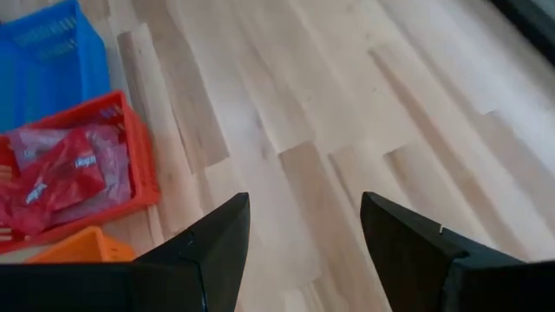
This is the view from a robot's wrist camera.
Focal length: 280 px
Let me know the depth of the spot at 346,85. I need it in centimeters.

29.6 cm

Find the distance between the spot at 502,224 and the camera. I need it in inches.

9.1 in

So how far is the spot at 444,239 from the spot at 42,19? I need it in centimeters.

44.7 cm

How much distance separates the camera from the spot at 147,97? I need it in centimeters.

32.9 cm

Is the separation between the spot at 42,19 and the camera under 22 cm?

no

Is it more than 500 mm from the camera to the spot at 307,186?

no

